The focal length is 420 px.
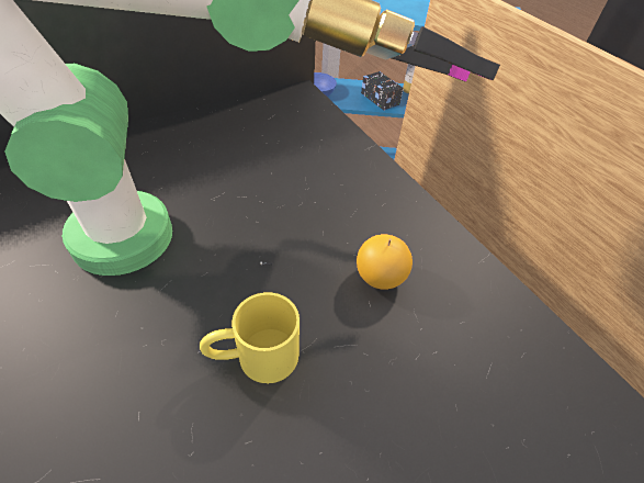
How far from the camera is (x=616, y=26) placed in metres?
1.643

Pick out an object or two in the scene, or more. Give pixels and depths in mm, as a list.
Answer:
- mug (261, 330): 496 mm

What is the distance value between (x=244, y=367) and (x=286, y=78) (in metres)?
0.628

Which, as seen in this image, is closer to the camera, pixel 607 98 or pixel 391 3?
pixel 607 98

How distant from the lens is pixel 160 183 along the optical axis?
662mm

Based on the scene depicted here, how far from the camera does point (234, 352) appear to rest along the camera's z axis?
17.95 inches

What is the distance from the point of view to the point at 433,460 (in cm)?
41.6

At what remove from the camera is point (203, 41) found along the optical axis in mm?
734

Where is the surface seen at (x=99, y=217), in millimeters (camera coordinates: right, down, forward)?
(-264, -28, 499)

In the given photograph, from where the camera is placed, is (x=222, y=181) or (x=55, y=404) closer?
(x=55, y=404)

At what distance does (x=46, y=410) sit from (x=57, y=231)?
259 mm

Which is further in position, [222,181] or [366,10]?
[222,181]

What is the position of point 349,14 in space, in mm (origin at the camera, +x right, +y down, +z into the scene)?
(30, -248, 464)

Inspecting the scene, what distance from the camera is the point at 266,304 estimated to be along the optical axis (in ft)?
1.501

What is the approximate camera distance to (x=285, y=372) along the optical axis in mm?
455

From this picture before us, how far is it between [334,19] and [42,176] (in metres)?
0.346

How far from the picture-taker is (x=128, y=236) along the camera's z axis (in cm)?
53.9

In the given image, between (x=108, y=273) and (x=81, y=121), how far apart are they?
21.0 cm
